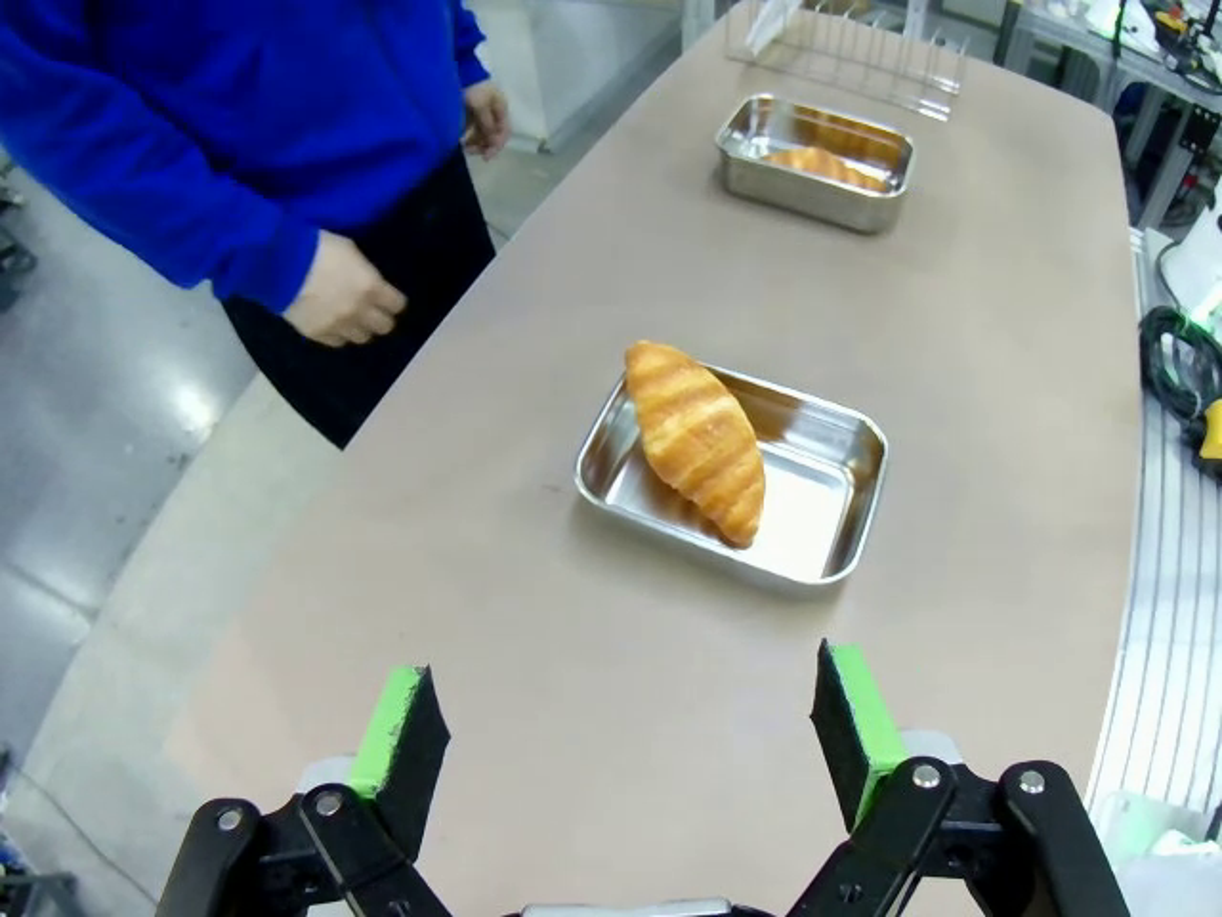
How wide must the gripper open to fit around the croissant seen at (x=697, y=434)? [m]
0.067 m

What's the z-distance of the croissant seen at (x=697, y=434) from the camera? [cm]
42.3 cm

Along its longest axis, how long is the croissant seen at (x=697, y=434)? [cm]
12.5 cm

